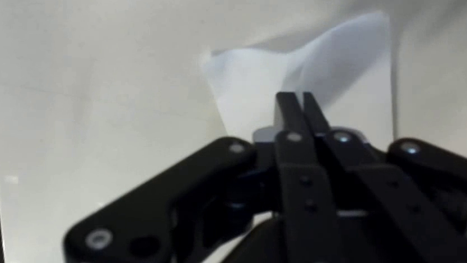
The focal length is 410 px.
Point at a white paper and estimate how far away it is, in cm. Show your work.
Position in the image: (246, 88)
Edge pixels: (207, 83), (391, 80)
Apparent size = √((391 - 207)² + (83 - 80)²) = 184 px
Physical size ≈ 8.6 cm
Depth = focal length · physical size / apparent size = 410 · 8.6 / 184 = 19.2 cm
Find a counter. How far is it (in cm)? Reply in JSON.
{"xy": [80, 10], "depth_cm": 16.2}
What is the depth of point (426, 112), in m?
0.21
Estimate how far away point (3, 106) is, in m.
0.20
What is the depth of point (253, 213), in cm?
12.5
